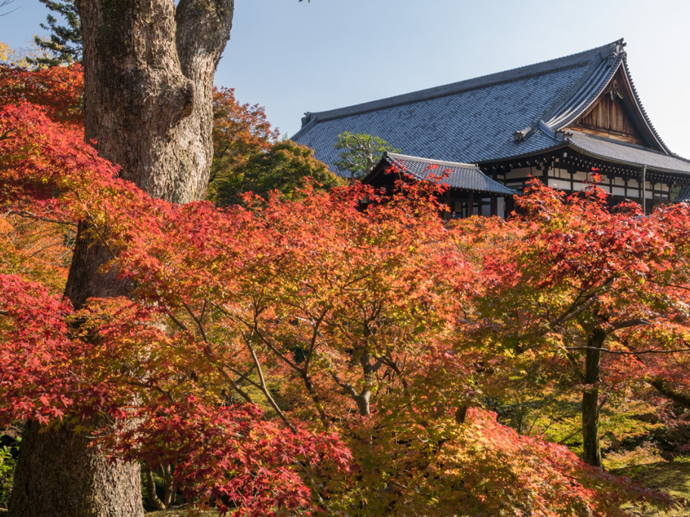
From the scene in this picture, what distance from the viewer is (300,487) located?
3549 millimetres

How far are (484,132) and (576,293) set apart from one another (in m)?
20.0

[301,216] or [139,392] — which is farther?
[301,216]

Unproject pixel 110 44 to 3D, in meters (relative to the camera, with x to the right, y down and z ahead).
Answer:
(-2.71, -2.49, 6.50)

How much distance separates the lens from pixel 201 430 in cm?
356

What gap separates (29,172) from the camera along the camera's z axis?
5.50m

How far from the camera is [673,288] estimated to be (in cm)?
559

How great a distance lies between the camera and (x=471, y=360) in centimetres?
474

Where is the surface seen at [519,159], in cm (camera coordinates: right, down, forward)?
(637, -362, 2035)

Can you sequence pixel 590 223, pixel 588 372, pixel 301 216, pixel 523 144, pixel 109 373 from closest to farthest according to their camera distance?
pixel 109 373 → pixel 590 223 → pixel 301 216 → pixel 588 372 → pixel 523 144

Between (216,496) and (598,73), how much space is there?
26.1m

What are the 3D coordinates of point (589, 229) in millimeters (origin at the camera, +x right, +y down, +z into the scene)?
(2035, -239, 4627)

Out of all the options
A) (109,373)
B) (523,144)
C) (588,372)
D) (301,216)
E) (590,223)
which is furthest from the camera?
(523,144)

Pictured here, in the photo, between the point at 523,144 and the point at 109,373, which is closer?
the point at 109,373

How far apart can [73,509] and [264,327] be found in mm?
2851

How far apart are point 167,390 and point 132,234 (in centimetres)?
136

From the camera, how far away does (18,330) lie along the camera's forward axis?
4264 millimetres

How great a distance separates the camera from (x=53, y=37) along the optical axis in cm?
2290

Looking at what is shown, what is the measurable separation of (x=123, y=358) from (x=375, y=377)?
107 inches

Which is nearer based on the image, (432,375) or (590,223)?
(432,375)

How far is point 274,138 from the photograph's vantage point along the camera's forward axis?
1735 centimetres

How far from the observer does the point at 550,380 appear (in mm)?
9695

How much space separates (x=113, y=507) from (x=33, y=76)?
6.53m
